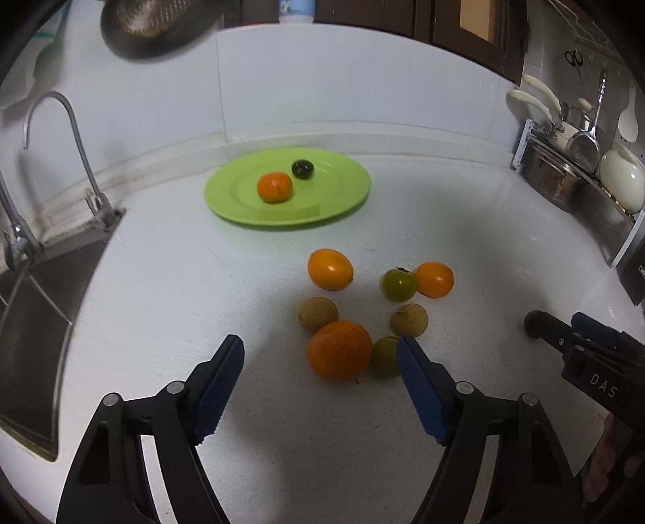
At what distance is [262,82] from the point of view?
0.968 ft

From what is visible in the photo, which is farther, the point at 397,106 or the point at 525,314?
the point at 397,106

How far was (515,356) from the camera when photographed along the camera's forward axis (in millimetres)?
157

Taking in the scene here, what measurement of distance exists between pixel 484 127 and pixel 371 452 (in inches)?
25.62

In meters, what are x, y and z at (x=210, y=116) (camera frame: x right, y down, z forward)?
(-0.177, -0.254, 0.313)

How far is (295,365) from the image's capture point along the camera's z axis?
0.525 ft

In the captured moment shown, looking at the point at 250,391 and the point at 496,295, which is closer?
the point at 250,391

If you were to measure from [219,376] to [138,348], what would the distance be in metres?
0.14

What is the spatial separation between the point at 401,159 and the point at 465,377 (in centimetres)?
39.7

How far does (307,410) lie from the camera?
13.9 cm

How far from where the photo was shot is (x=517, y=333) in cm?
17.2

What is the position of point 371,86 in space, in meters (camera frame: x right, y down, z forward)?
(0.091, -0.323, 0.333)

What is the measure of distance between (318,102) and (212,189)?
0.23m

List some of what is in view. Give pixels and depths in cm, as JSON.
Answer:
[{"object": "big orange", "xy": [340, 350], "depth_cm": 13.5}]

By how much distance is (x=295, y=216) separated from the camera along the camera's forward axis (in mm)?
247

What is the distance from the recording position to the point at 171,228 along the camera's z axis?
0.860 ft

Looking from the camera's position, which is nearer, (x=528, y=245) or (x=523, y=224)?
(x=528, y=245)

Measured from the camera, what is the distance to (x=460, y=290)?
0.21m
